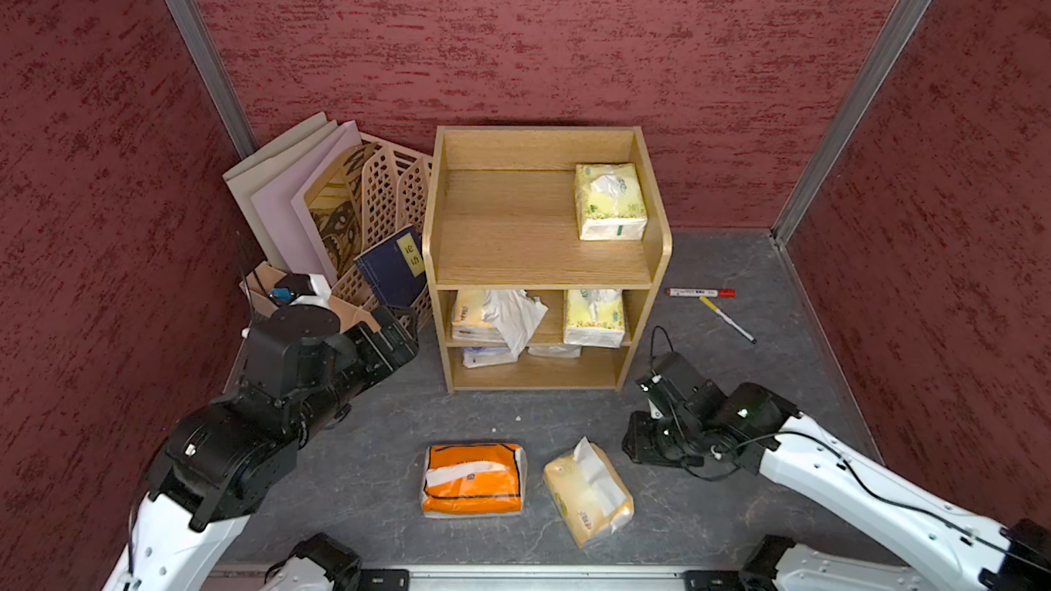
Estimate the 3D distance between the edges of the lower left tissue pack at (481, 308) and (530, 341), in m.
0.10
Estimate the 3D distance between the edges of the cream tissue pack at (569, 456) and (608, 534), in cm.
12.4
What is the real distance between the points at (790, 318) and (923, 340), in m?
0.26
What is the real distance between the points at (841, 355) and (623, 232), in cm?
64.4
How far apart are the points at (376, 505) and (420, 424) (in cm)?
14.8
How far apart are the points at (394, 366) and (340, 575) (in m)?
0.30
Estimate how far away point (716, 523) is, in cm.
83.0
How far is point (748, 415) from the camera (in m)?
0.54
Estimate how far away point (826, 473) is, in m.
0.48
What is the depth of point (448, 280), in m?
0.72
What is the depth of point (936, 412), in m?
0.82
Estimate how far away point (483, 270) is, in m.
0.73
